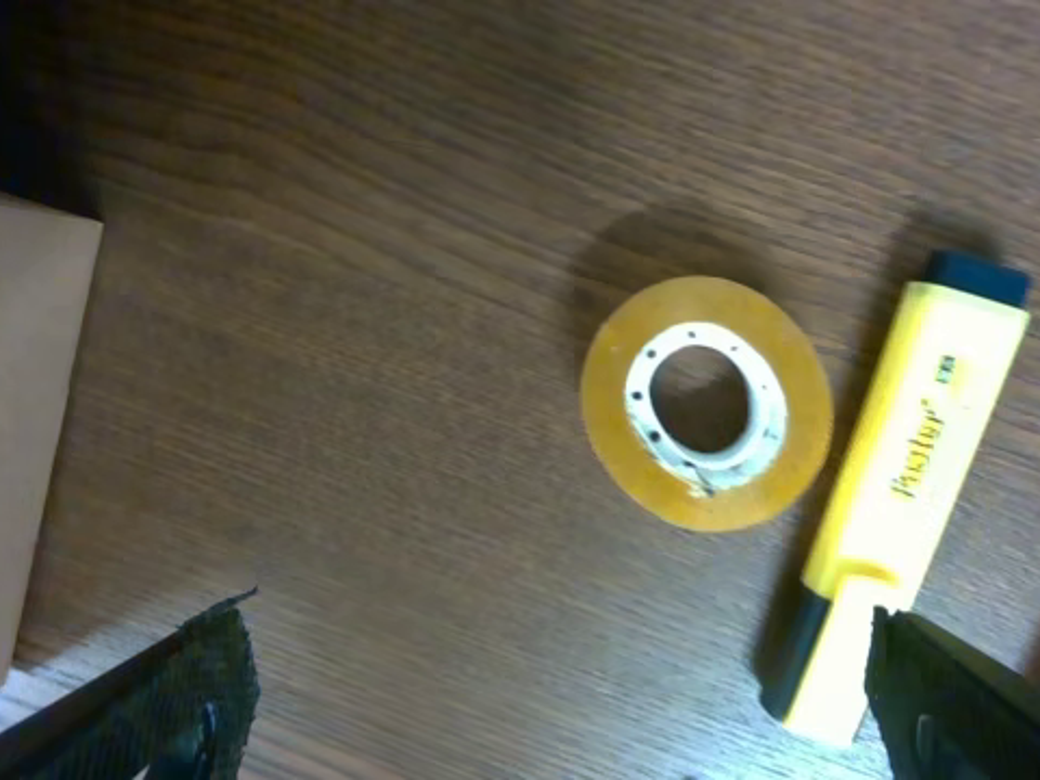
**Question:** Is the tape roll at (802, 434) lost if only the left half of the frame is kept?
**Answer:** yes

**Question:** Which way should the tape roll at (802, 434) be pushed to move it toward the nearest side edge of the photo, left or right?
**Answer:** right

